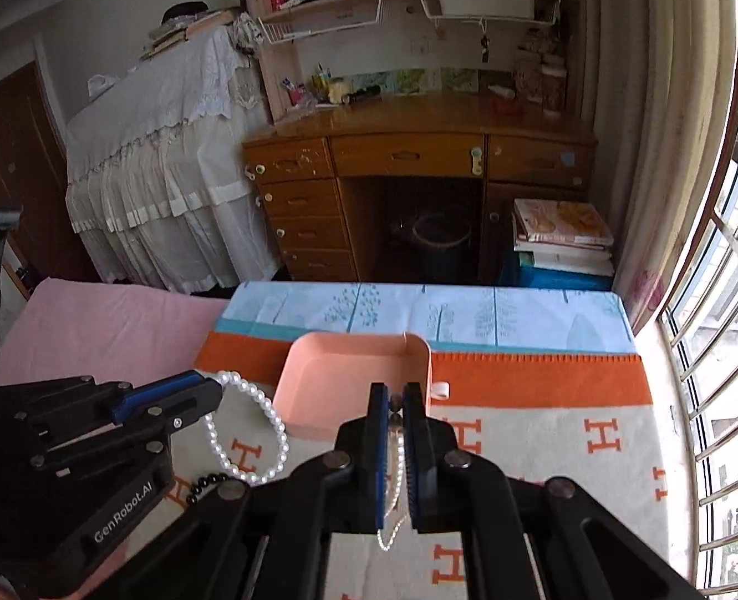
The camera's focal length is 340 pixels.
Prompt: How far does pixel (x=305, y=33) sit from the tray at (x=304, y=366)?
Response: 1.187 metres

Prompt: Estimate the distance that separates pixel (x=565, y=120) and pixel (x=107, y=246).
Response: 2.392 metres

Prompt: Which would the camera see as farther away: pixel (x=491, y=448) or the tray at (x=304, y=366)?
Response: the tray at (x=304, y=366)

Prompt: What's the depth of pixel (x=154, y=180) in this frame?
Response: 1.172 metres

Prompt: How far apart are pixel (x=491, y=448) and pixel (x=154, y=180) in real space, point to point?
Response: 1.505 metres

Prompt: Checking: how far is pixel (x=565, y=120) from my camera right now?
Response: 0.870 metres

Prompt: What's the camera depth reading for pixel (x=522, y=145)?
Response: 0.841 metres

